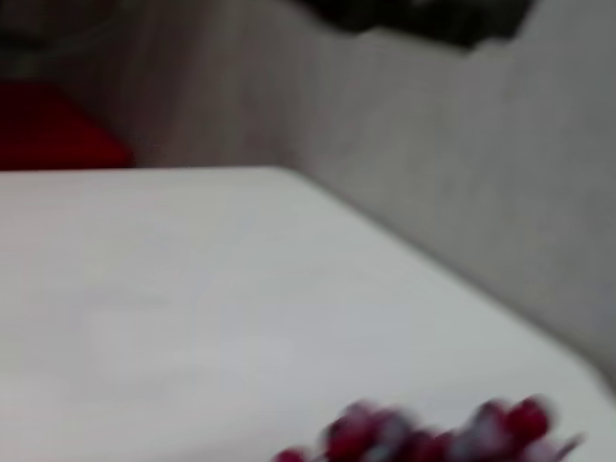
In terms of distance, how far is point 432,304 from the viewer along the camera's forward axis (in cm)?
64.2

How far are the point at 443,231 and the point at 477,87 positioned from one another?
0.13 metres

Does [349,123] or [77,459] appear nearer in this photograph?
[77,459]

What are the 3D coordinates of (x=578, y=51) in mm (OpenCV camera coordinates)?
(196, -130, 595)

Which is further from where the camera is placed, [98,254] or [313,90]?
[313,90]

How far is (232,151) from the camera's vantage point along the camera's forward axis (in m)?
0.99

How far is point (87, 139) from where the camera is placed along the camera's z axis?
122.4 centimetres

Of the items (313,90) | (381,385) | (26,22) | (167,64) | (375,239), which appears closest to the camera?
(381,385)

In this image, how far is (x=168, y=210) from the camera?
2.329 ft

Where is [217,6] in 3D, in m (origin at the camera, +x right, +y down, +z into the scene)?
(-0.110, -0.271, 1.008)

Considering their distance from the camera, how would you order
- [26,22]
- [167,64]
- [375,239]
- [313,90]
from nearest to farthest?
[375,239]
[313,90]
[167,64]
[26,22]

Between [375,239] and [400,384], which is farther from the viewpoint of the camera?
[375,239]

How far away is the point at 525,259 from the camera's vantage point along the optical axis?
642 millimetres

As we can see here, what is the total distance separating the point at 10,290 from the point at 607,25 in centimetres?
43.7

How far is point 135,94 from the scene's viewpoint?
3.914 feet

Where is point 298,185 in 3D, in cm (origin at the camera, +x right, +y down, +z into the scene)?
(-1.0, -4.6, 83.4)

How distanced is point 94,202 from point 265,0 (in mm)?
349

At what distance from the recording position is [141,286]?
1.891 ft

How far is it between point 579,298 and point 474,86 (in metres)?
0.19

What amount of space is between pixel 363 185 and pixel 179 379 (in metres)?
0.36

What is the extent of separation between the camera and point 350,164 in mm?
809

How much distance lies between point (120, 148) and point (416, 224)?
0.62 meters

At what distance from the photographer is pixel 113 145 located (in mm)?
1218
